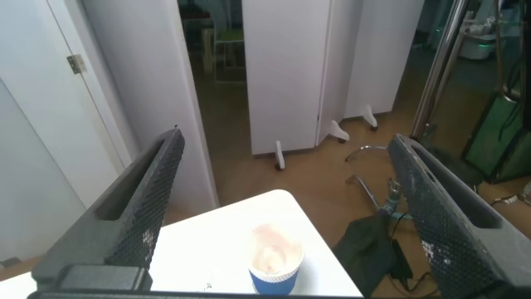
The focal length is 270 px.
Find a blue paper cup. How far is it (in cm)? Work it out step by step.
Position in the image: (277, 252)
Edge pixels: (251, 258), (301, 260)
Apparent size = √((301 - 251)² + (260 - 258)²) = 50 px
True size ≈ 6.0 cm
Distance = focal length · true size / apparent size = 270 · 6.0 / 50 = 32.4 cm
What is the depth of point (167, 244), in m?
0.437
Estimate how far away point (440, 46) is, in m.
0.730
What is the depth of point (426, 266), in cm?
110.5
